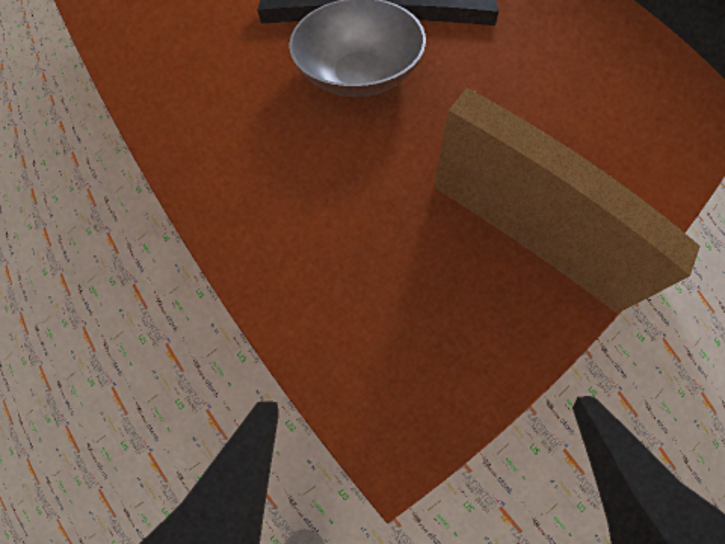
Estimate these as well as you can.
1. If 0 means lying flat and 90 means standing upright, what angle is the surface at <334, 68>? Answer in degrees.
Approx. 7 degrees
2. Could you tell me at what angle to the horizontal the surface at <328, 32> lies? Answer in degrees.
Approx. 55 degrees
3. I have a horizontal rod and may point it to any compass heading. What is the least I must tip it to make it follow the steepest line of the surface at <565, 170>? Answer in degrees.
Approx. 1 degree
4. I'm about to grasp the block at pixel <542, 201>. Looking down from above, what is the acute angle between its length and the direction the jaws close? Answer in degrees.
Approx. 36 degrees
